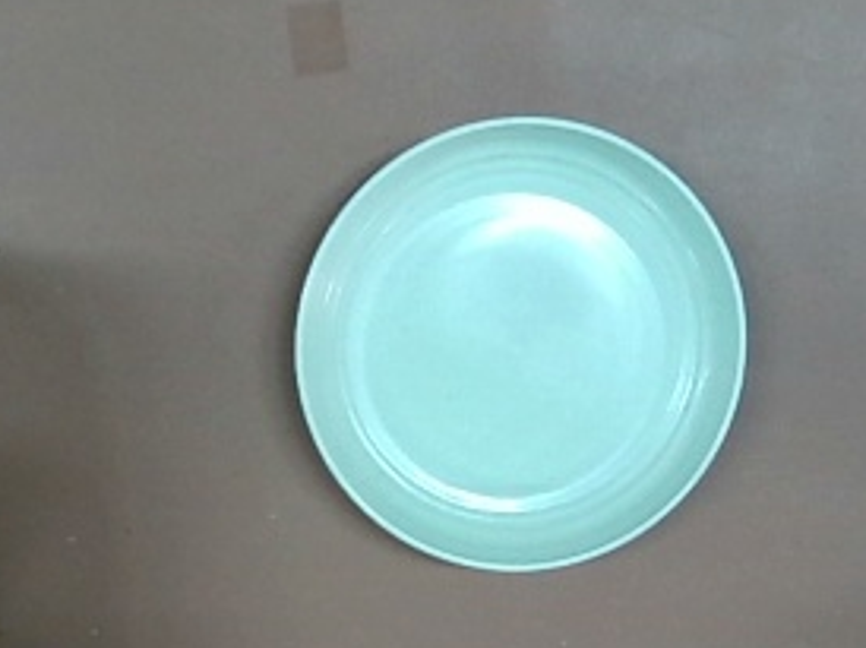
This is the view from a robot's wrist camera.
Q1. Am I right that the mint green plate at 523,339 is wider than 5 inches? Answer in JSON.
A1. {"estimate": true}

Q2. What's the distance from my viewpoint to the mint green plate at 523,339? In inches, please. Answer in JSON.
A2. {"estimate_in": 21.9}

